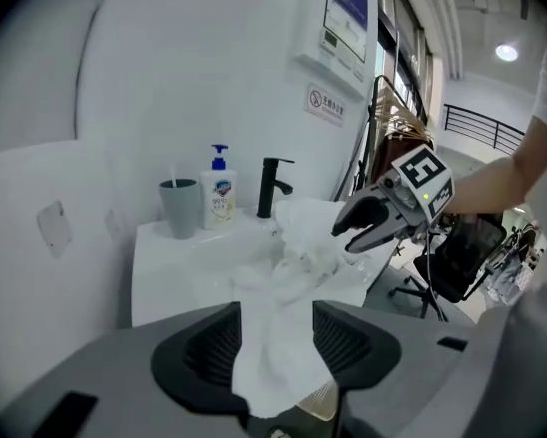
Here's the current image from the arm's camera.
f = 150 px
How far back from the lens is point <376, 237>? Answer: 19.3 cm
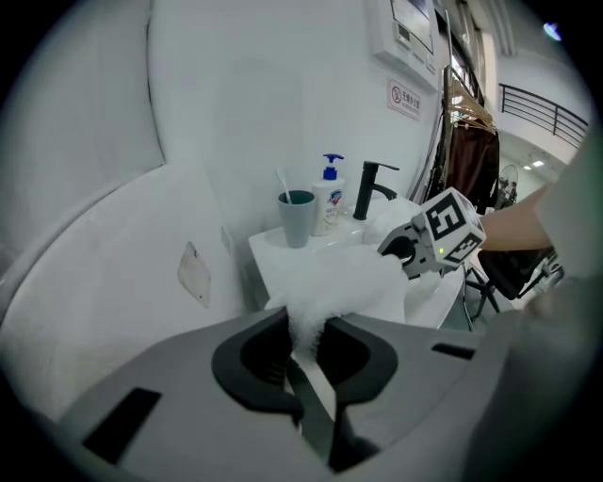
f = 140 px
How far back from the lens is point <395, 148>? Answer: 45.5 cm
